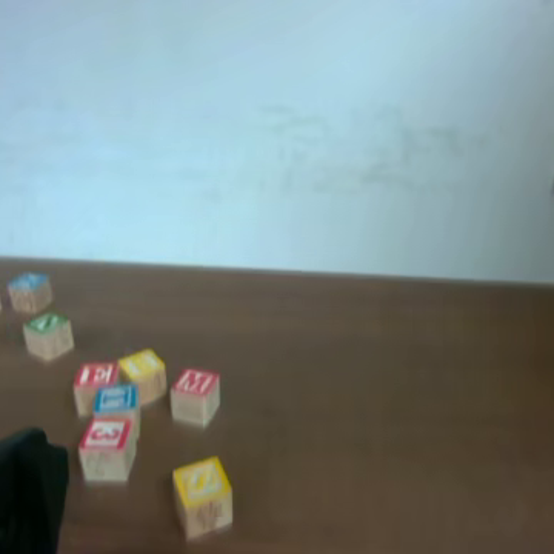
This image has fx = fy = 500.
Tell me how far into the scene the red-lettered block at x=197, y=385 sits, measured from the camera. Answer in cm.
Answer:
40.5 cm.
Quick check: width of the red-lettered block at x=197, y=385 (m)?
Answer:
0.038 m.
